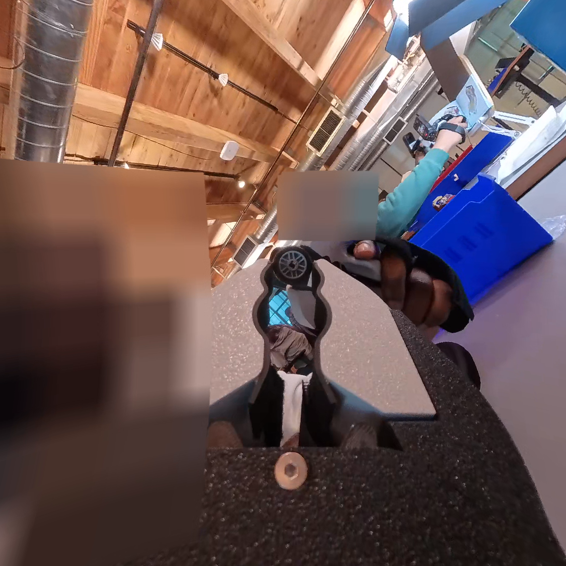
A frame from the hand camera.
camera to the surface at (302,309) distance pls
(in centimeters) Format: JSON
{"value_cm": 16.1}
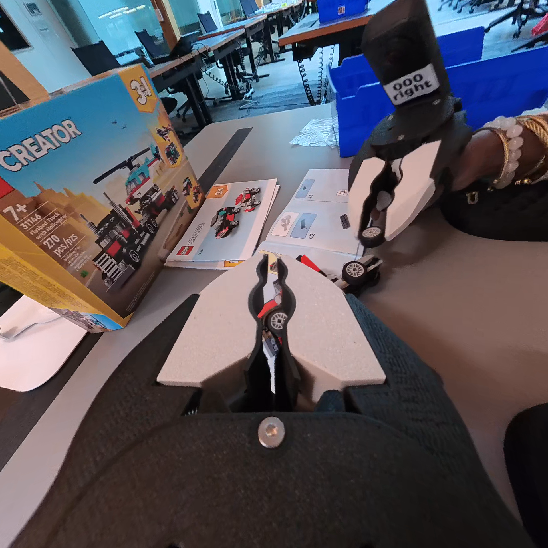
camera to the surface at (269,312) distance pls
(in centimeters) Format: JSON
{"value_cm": 19.8}
